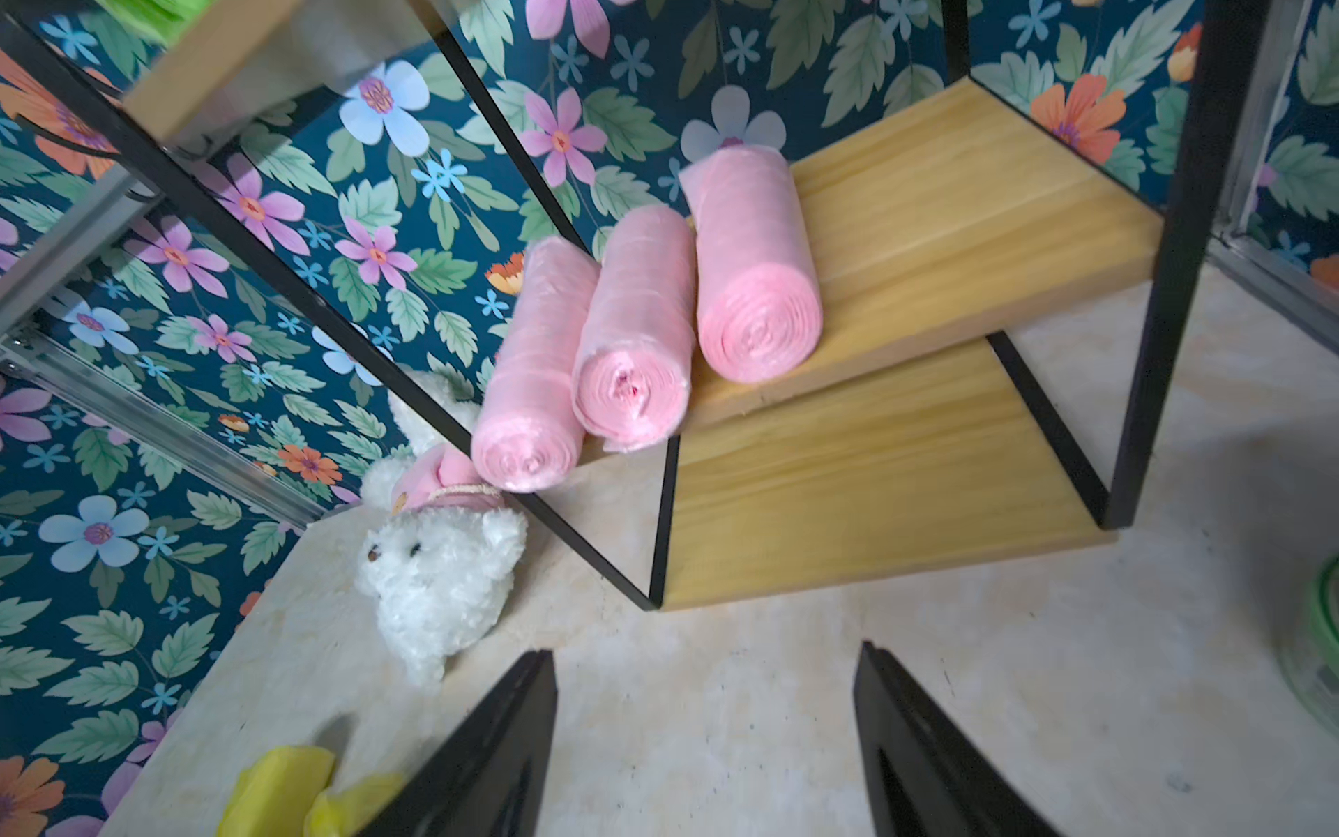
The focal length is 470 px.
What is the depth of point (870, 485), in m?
0.329
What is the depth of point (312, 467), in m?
0.715
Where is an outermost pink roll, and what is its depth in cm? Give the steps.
Pixel: (760, 306)
Endpoints: (698, 269), (811, 256)
Apparent size = sqrt((811 - 698)^2 + (269 - 256)^2) = 114 px
True size: about 4.3 cm
Depth = focal length * true size / apparent size = 470 * 4.3 / 114 = 17.7 cm
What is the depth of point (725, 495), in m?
0.385
